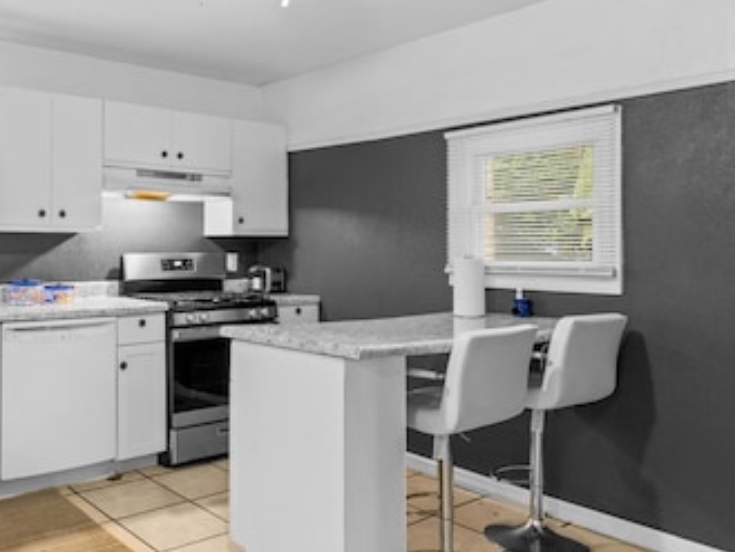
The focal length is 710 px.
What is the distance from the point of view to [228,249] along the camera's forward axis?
16.4ft

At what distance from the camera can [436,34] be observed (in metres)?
4.04

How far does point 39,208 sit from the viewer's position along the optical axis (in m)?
3.67

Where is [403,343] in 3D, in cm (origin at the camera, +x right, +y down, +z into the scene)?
(10, 22, 244)

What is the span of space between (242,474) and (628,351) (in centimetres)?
175

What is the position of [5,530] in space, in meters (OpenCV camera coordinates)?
(-1.58, 1.12, 2.94)

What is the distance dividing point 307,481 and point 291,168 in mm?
2927

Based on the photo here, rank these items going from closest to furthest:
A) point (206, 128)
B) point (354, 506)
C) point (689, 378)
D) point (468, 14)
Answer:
1. point (354, 506)
2. point (689, 378)
3. point (468, 14)
4. point (206, 128)

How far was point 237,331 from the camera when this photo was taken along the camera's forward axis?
2642 millimetres

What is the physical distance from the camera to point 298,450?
8.02 ft

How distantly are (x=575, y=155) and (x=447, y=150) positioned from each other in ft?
2.31

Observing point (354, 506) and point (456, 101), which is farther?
point (456, 101)

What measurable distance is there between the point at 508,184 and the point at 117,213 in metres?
2.34

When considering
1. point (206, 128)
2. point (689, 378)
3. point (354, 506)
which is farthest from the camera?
point (206, 128)

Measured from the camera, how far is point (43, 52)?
3911mm

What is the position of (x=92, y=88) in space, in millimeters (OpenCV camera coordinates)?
(-1693, -1163, 4155)

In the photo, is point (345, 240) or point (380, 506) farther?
point (345, 240)

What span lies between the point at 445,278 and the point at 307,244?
3.79 feet

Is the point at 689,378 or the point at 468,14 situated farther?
the point at 468,14

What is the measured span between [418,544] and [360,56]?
9.23 ft

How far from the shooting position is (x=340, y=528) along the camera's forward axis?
2.31 m

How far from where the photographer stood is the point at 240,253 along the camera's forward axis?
504cm

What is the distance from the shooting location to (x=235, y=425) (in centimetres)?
272
